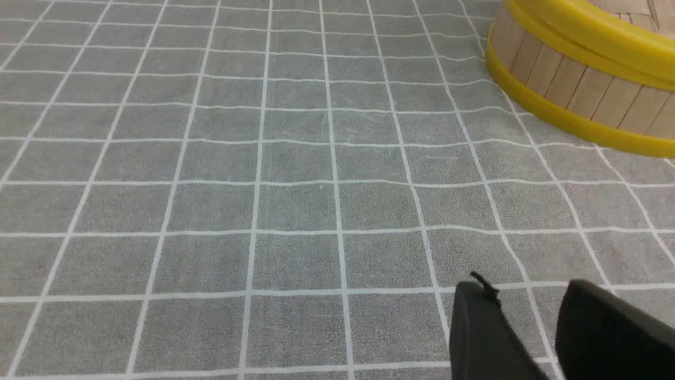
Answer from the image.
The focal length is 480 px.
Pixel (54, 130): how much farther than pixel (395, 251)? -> 3.8 centimetres
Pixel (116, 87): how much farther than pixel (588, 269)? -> 6.7 centimetres
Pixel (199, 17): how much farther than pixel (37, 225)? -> 16.0 centimetres
